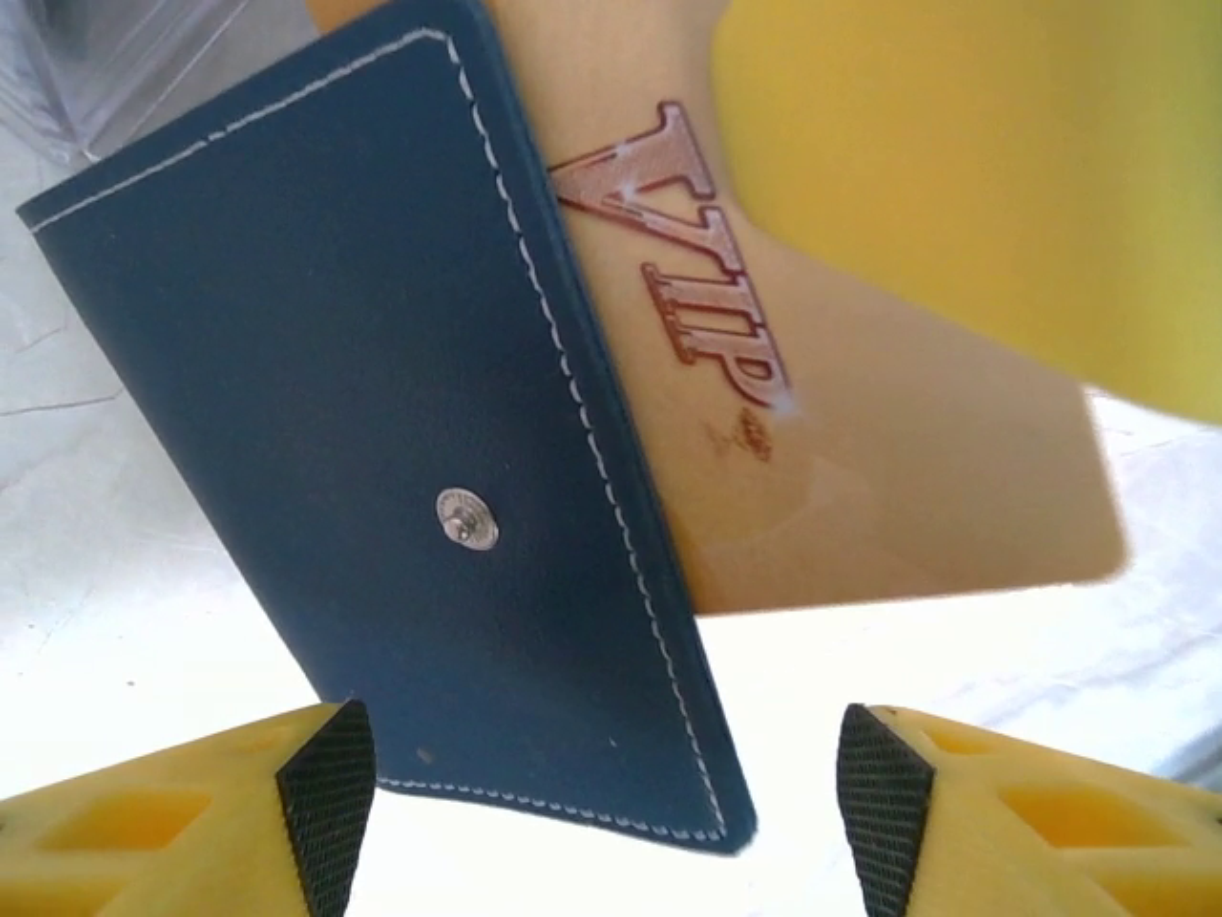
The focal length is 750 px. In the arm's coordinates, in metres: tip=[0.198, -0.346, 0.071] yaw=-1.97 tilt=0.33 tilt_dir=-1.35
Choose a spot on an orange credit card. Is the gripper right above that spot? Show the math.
Orange credit card: pixel (850, 449)
Where the gripper would land: (606, 744)
Offset right in the image ≈ 0.016 m
Offset up in the image ≈ 0.042 m
Image right, in the arm's axes = (cos(yaw), sin(yaw)) = (cos(-1.97), sin(-1.97)) = (-0.389, -0.921)
Image up, in the arm's axes = (-sin(yaw), cos(yaw)) = (0.921, -0.389)
Move = offset right × image right + offset up × image up = 0.016 × (-0.389, -0.921) + 0.042 × (0.921, -0.389) = (0.032, -0.031) m
Goal = tip + move = (0.198, -0.346) + (0.032, -0.031) = (0.230, -0.377) m
Length of the move = √(0.032² + (-0.031)²) = 0.045 m
Lined up (within 0.02 m)? 0.045 ≥ 0.02, so no
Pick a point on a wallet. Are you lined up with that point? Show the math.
Wallet: pixel (325, 276)
Where the gripper would land: (606, 744)
Offset right in the image ≈ -0.028 m
Offset up in the image ≈ 0.056 m
Image right, in the arm's axes = (cos(yaw), sin(yaw)) = (cos(-1.97), sin(-1.97)) = (-0.389, -0.921)
Image up, in the arm's axes = (-sin(yaw), cos(yaw)) = (0.921, -0.389)
Move = offset right × image right + offset up × image up = -0.028 × (-0.389, -0.921) + 0.056 × (0.921, -0.389) = (0.062, 0.004) m
Goal = tip + move = (0.198, -0.346) + (0.062, 0.004) = (0.260, -0.342) m
Length of the move = √(0.062² + 0.004²) = 0.062 m
Lined up (within 0.02 m)? 0.062 ≥ 0.02, so no
